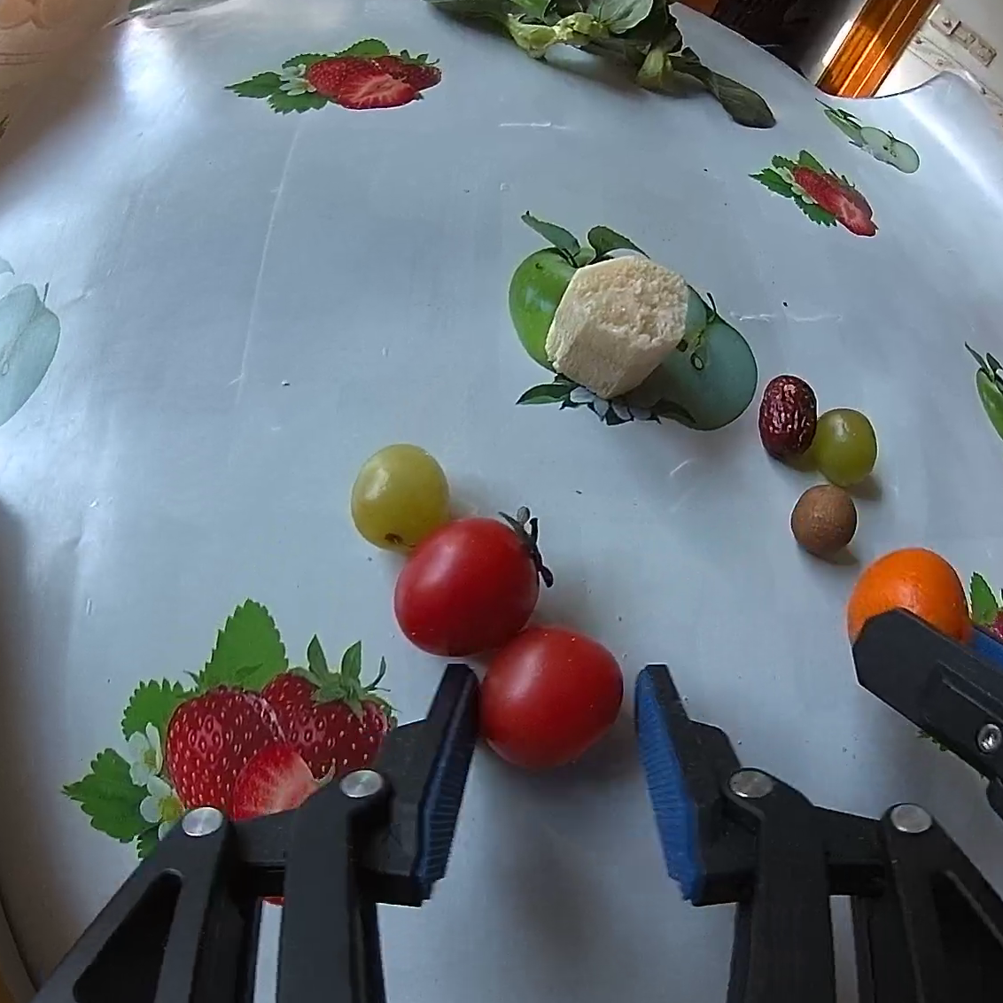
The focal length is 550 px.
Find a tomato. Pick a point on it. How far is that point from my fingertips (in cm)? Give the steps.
Where the fingertips would meet: pixel (553, 683), depth ≈ 13.1 cm
Tomato: pixel (550, 695), depth ≈ 10.7 cm
Ahead = object depth − fingertip depth = 10.7 − 13.1 = -2.4 cm
Right of the fingertips ≈ 0.0 cm
Down from the fingertips ≈ -0.4 cm
Total distance = √(ahead² + right² + down²) = √((-2.4)² + 0.0² + (-0.4)²) = 2.4 cm
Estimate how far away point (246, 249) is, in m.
0.141
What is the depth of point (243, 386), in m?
0.135
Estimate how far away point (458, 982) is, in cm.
9.7
